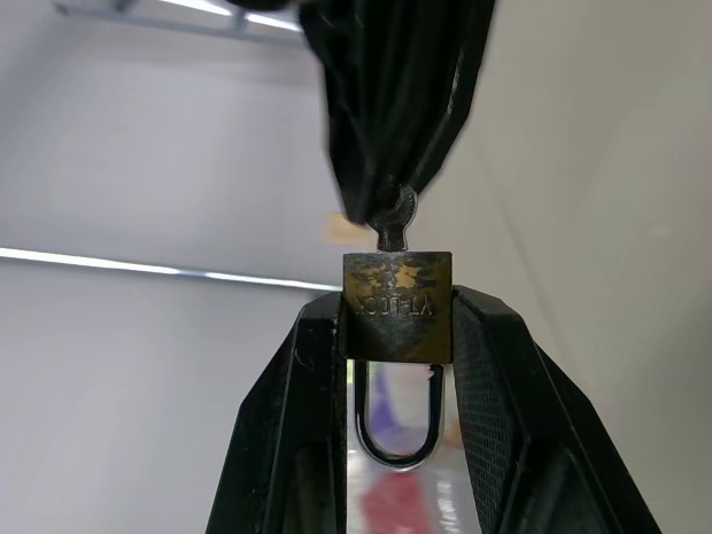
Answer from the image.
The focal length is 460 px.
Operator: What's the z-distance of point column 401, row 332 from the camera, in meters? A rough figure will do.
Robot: I'd estimate 0.10 meters.
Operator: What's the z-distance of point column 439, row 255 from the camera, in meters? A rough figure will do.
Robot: I'd estimate 0.09 meters.
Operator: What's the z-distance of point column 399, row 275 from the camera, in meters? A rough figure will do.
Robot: I'd estimate 0.10 meters.
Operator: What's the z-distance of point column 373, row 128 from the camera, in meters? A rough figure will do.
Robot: I'd estimate 0.09 meters.
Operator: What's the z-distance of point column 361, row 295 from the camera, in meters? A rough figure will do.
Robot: I'd estimate 0.10 meters.
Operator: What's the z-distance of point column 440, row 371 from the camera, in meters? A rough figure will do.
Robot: I'd estimate 0.10 meters.
